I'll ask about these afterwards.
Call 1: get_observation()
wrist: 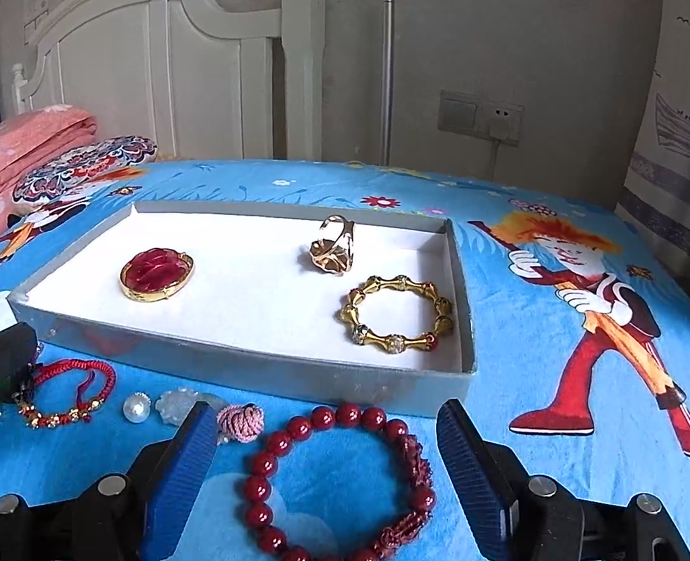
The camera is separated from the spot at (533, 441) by 163 mm.
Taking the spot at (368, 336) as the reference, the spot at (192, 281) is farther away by 54 mm.
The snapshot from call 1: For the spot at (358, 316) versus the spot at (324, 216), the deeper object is the spot at (324, 216).
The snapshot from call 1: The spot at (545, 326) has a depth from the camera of 242 mm.
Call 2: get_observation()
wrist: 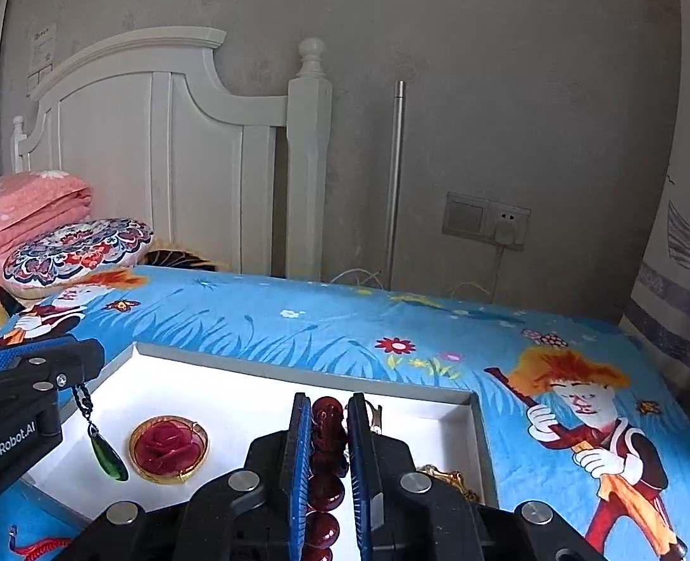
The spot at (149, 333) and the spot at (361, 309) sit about 246 mm from each other.
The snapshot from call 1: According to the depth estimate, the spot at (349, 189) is 448 mm from the camera.
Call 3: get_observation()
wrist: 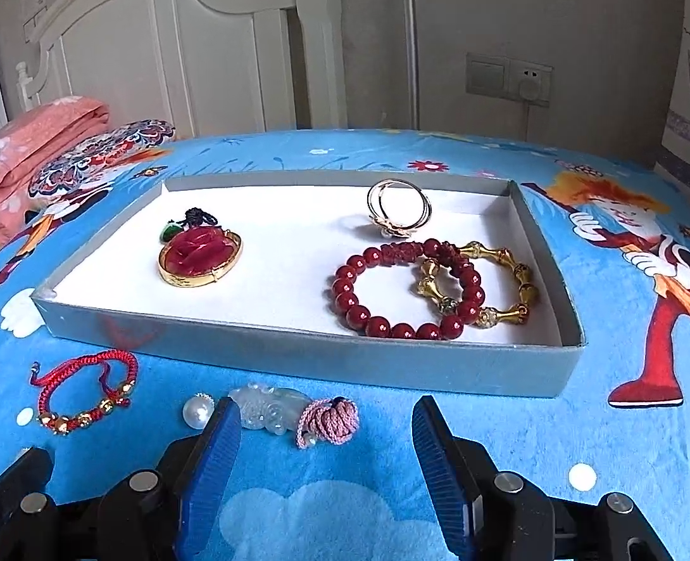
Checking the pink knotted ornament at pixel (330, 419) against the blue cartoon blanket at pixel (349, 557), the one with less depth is the blue cartoon blanket.
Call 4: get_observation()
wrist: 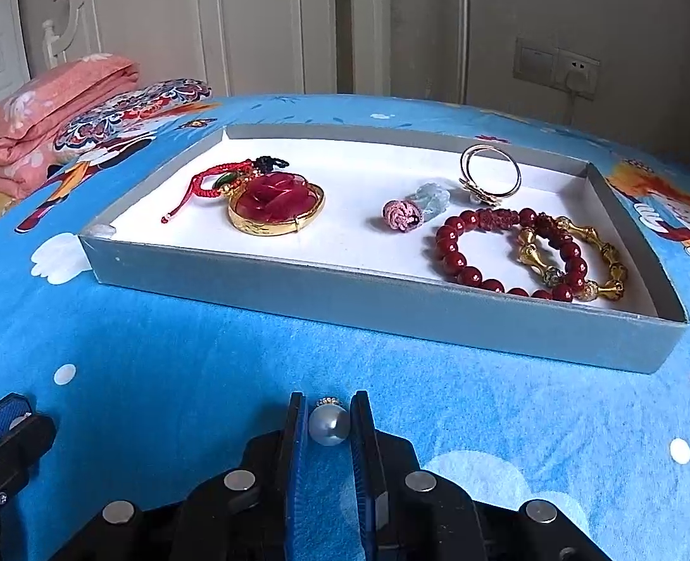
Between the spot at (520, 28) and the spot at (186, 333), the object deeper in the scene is the spot at (520, 28).
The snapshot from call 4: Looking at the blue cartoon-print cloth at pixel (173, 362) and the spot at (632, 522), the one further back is the blue cartoon-print cloth at pixel (173, 362).
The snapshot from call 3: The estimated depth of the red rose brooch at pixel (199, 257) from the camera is 228 mm.
